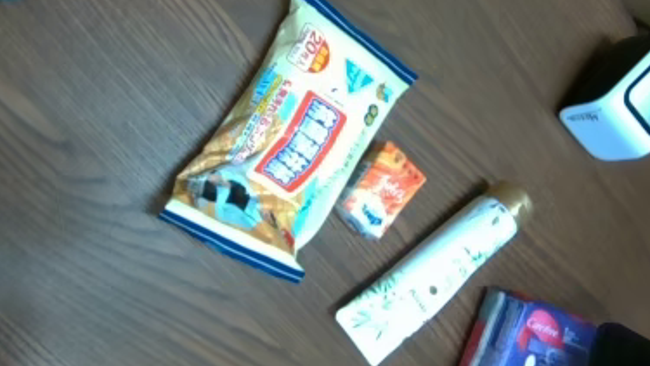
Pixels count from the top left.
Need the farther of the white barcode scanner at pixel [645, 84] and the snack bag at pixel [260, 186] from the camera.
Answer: white barcode scanner
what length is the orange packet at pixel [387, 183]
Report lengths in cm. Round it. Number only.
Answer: 8
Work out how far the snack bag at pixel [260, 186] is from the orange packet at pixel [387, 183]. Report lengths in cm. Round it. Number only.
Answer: 12
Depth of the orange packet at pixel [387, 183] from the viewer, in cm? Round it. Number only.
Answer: 50
